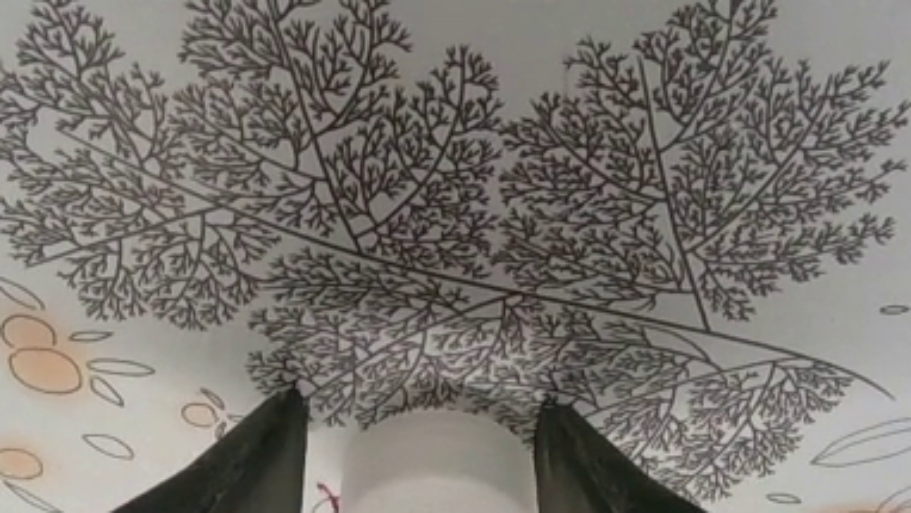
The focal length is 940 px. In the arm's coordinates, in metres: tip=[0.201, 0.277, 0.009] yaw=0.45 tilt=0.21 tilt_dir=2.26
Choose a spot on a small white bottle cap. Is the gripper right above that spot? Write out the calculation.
Small white bottle cap: at (437, 499)
Going straight down, the gripper lands at: (418, 419)
Gap right in the image ≈ 0.004 m
Gap up in the image ≈ -0.008 m
Image right, in the arm's axes = (cos(yaw), sin(yaw)) = (cos(0.45), sin(0.45)) = (0.900, 0.435)
Image up, in the arm's axes = (-sin(yaw), cos(yaw)) = (-0.435, 0.900)
Move = gap right × image right + gap up × image up = 0.004 × (0.900, 0.435) + (-0.008) × (-0.435, 0.900) = (0.007, -0.005) m
New position = tip + move = (0.201, 0.277) + (0.007, -0.005) = (0.208, 0.272) m
Distance to move = √(0.007² + (-0.005)²) = 0.009 m
Lined up (within 0.02 m)? 0.009 < 0.02, so yes
